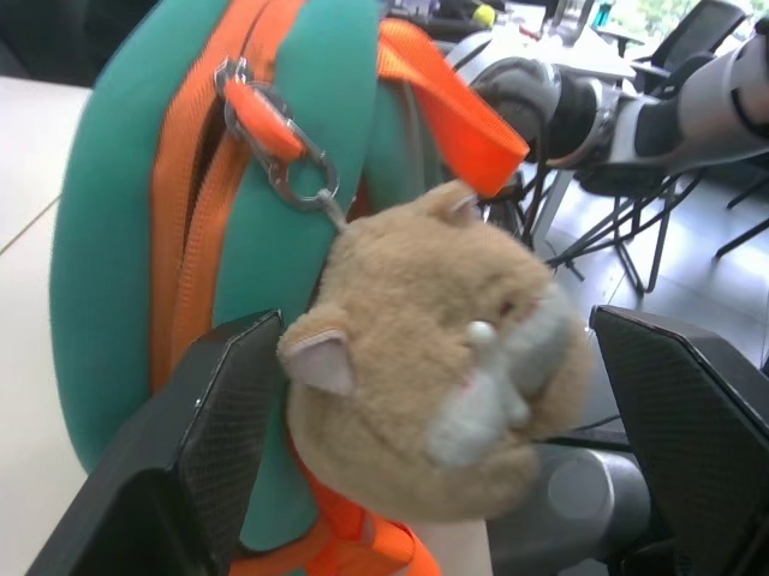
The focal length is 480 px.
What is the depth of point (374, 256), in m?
0.105
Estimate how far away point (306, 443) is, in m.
0.104
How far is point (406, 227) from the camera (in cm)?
10.9
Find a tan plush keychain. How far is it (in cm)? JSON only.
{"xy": [436, 357], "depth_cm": 9.7}
